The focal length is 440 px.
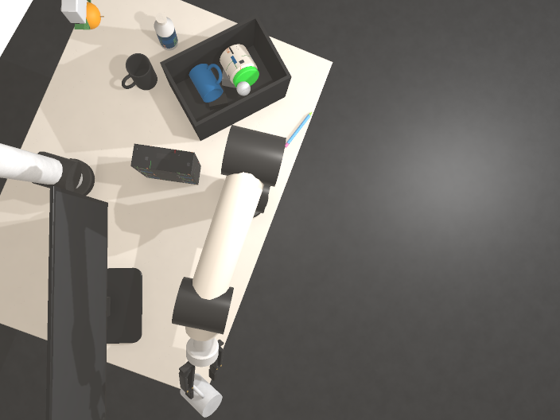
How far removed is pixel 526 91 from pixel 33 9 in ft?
7.564

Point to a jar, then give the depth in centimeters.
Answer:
(239, 65), 123.2 centimeters

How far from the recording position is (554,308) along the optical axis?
81.66 inches

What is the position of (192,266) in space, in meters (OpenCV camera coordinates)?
(-0.266, 0.170, 1.327)

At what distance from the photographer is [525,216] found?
209.4 cm

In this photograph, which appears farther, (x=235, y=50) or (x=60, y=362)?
(x=235, y=50)

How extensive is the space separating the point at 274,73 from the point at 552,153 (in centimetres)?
154.1

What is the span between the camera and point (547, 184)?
2116mm

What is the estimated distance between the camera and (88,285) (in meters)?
1.071

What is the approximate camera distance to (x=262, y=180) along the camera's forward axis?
898 mm

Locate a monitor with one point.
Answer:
(83, 318)

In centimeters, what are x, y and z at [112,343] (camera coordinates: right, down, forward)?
(-49.1, 39.1, 127.9)

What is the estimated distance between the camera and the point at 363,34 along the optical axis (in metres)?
2.084

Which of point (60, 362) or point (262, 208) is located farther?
point (262, 208)

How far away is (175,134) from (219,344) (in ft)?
2.122

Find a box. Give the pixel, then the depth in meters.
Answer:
(166,164), 1.138 meters

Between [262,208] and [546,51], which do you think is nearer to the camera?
[262,208]

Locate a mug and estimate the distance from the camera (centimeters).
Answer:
(204, 396), 109.7 centimeters

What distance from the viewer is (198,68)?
4.207 ft

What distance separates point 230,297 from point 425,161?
4.695 ft

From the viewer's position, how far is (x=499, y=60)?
2139mm
